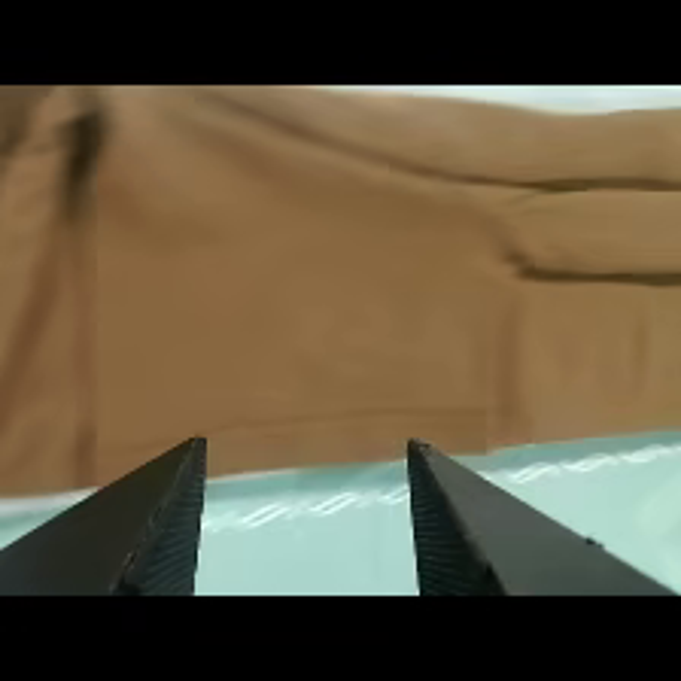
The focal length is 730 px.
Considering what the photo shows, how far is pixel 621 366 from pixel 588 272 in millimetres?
54

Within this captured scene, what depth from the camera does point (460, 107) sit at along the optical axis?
13.50 inches

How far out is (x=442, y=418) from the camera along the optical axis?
1.171 feet

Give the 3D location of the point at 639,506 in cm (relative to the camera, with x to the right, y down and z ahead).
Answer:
(17.3, 8.3, 39.2)

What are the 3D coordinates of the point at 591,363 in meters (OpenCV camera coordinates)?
(0.141, 0.006, 0.376)

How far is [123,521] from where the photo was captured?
84 mm

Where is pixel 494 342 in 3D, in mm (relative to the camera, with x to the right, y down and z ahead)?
(87, -5, 360)

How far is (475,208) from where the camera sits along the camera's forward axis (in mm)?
351

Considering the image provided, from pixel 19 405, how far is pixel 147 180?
4.29 inches

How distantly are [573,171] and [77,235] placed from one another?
23.8 centimetres

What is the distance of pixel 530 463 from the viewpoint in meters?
0.373

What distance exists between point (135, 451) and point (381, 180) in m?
0.165

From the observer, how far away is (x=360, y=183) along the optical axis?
1.097ft

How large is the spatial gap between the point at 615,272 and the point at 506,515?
12.67 inches

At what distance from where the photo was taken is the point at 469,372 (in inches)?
14.12

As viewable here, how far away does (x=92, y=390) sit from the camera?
31.3 centimetres

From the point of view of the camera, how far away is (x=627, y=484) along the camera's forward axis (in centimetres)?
38.9

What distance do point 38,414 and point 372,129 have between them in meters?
0.194
